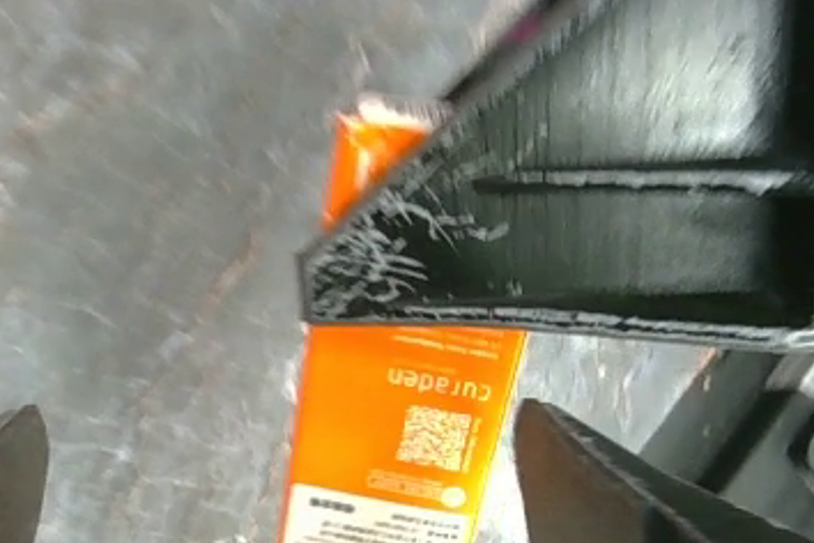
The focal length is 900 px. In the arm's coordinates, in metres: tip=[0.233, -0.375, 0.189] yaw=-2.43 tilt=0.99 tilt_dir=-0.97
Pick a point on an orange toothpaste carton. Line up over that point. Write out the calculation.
Orange toothpaste carton: at (401, 406)
Where the gripper would land: (205, 417)
Offset right in the image ≈ 0.024 m
Offset up in the image ≈ 0.003 m
Image right, in the arm's axes = (cos(yaw), sin(yaw)) = (cos(-2.43), sin(-2.43)) = (-0.757, -0.653)
Image up, in the arm's axes = (-sin(yaw), cos(yaw)) = (0.653, -0.757)
Move = offset right × image right + offset up × image up = 0.024 × (-0.757, -0.653) + 0.003 × (0.653, -0.757) = (-0.016, -0.018) m
New position = tip + move = (0.233, -0.375) + (-0.016, -0.018) = (0.217, -0.393) m
Length of the move = √((-0.016)² + (-0.018)²) = 0.024 m
Lined up to begin with (within 0.02 m)? 0.024 ≥ 0.02, so no
